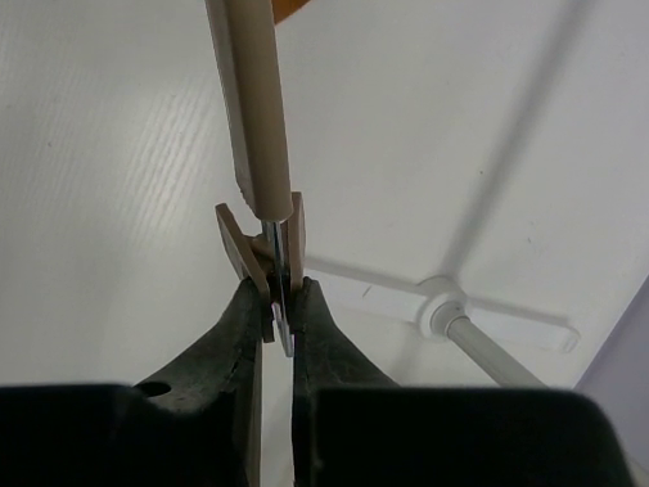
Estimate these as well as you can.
distance from camera to the spot at (355, 208) in centimeters? Roughly is fine.
42 cm.
depth of the spot at (424, 235)
(in centimeters) Roughly is fine.
46 cm.
what is distance of the spot at (130, 424) to the camera
(in centimeters) Roughly is fine.
3 cm.
How far is the spot at (644, 41) from where the picture was taken in centimeters? Roughly is fine.
45 cm.
Find the depth of the spot at (242, 389). (in centimeters) Roughly is fine.
8 cm.
At what distance from the camera does the spot at (468, 117) appear in centimeters? Roughly is fine.
42 cm.
